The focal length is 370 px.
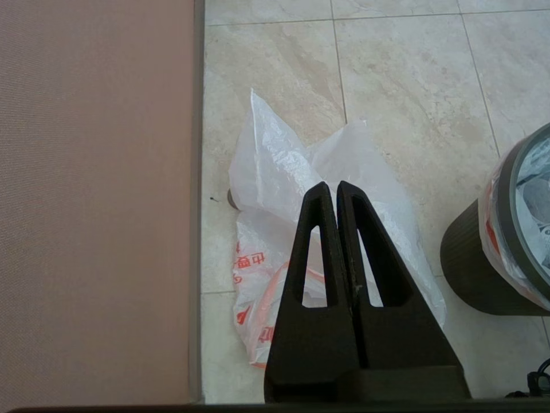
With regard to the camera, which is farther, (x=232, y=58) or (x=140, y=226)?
(x=232, y=58)

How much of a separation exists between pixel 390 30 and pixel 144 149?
0.677m

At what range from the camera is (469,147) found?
0.747 meters

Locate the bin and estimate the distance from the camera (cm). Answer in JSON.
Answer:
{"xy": [471, 264], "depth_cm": 53.2}

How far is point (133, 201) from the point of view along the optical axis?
43.1 centimetres

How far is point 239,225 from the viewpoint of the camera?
0.666m

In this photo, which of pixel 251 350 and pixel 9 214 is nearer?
pixel 9 214

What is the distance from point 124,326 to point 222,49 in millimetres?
679

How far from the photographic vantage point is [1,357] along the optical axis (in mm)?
243

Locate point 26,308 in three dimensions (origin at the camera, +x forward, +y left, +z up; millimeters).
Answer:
(265, 170, -70)

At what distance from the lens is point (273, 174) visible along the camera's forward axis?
0.561 m

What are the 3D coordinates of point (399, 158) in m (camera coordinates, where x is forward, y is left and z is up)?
(0.750, -0.255, 0.099)

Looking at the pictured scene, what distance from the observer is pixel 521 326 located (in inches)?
25.28

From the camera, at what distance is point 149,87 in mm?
509

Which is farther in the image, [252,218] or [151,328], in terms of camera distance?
[252,218]

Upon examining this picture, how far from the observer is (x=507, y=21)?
2.801 ft

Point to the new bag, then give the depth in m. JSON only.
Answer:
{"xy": [277, 189], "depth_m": 0.559}

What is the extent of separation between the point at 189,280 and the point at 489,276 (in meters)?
0.450

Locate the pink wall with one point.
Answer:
(59,195)

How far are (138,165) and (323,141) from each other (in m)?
0.409
